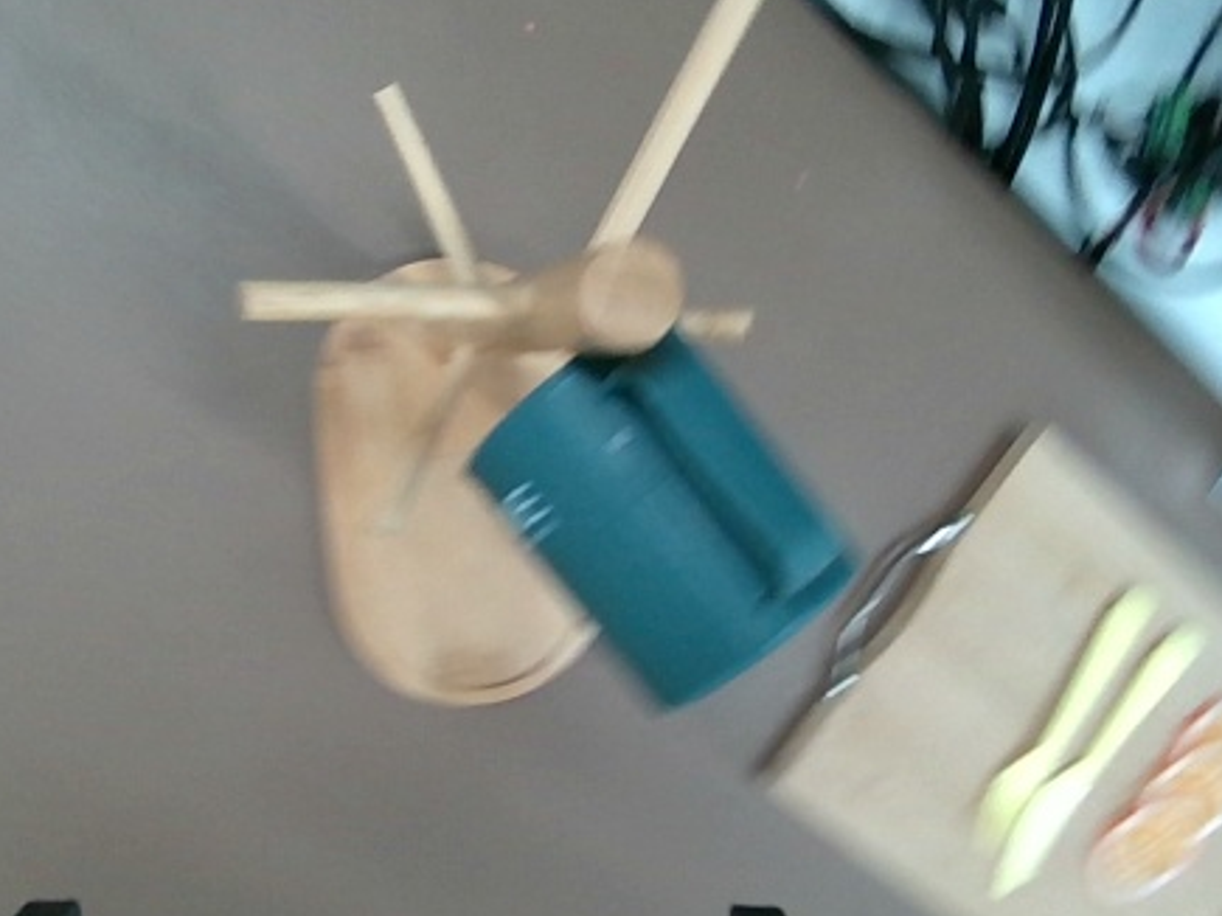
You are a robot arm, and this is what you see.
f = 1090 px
Q: Point to the cup, then give the depth in centimetres.
A: 672,526, 29.3 centimeters
